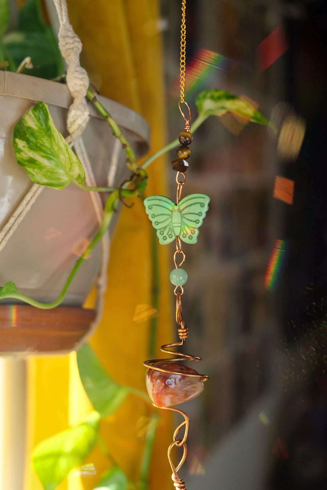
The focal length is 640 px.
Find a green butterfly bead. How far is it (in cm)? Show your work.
Position in the image: (177, 216)
Edges: (149, 218), (205, 215)
Size in the image = √((205 − 149)² + (218 − 215)²) = 56 px
Physical size ≈ 2.8 cm
Depth = focal length × physical size / size in the image = 640 × 2.8 / 56 = 32.0 cm
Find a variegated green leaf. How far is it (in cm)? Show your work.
Position in the image: (45, 150)
Edges: (23, 116), (66, 185)
Size in the image = √((66 − 23)² + (185 − 116)²) = 81 px
Physical size ≈ 3.9 cm
Depth = focal length × physical size / size in the image = 640 × 3.9 / 81 = 30.8 cm
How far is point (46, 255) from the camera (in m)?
0.334
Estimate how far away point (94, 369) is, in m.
0.410
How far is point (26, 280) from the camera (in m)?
0.331
